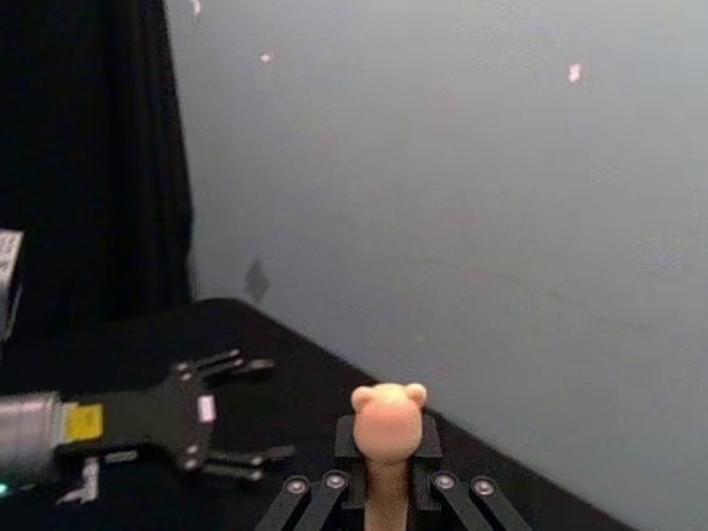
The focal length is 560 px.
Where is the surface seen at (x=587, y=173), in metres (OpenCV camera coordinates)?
(0.184, -0.073, 0.438)

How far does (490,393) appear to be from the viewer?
0.56m

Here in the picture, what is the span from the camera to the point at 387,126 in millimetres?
590

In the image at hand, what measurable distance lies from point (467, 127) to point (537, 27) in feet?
0.34

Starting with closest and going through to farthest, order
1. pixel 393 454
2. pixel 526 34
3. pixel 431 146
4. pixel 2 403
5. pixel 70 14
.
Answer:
pixel 393 454, pixel 2 403, pixel 526 34, pixel 431 146, pixel 70 14

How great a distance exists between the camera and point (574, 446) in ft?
1.65

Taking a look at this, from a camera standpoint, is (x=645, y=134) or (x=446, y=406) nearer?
(x=645, y=134)

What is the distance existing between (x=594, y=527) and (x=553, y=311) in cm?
18.0

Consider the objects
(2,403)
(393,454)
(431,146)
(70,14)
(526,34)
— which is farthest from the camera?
(70,14)

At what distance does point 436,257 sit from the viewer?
0.58 meters

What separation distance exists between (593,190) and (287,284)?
47.2 cm

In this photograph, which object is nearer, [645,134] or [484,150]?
[645,134]

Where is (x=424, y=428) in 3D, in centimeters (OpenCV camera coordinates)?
(1.8, 4.3, 14.7)

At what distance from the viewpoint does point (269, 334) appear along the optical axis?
797mm

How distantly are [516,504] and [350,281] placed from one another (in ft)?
1.03

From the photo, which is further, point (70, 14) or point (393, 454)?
point (70, 14)

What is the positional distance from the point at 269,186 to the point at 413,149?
28.1cm

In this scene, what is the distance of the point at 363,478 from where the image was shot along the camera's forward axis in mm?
141

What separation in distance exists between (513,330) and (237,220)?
19.62 inches

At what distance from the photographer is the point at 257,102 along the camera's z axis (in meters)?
0.76

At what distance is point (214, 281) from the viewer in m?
0.98

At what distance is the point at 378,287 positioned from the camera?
0.66 m

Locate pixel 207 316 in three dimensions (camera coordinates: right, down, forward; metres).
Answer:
(-0.220, 0.076, 0.852)
